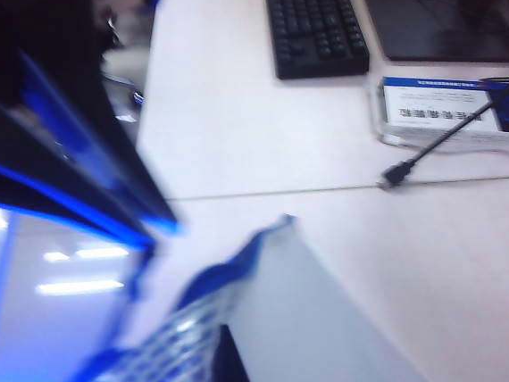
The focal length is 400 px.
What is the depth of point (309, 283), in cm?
40.1
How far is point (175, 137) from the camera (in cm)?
54.0
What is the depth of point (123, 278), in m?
0.42
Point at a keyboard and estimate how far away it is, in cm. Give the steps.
Position in the image: (318, 41)
Endpoints: (270, 22), (354, 11)
Size in pixels = sqrt((354 - 270)^2 + (22 - 11)^2) = 85 px
Real size ≈ 13.3 cm
Depth = focal length * real size / size in pixels = 400 * 13.3 / 85 = 62.6 cm
